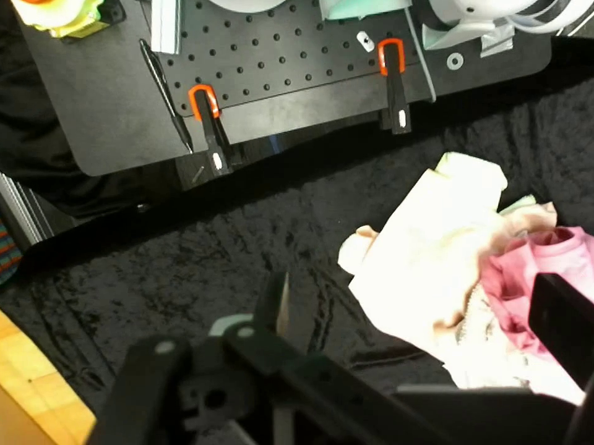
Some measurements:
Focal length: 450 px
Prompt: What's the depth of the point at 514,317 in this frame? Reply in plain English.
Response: 0.507 meters, roughly.

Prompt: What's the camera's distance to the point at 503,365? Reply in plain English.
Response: It's about 0.596 meters away.

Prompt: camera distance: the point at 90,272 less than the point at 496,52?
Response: No.

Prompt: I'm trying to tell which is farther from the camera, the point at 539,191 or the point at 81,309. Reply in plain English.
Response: The point at 81,309 is deeper.

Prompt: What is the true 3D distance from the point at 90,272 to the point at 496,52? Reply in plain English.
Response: roughly 0.606 meters

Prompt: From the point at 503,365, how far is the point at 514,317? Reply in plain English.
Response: Roughly 0.126 meters.

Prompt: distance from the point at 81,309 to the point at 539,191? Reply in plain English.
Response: 0.657 meters or so.

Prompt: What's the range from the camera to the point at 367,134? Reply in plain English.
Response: 0.647 meters, roughly.

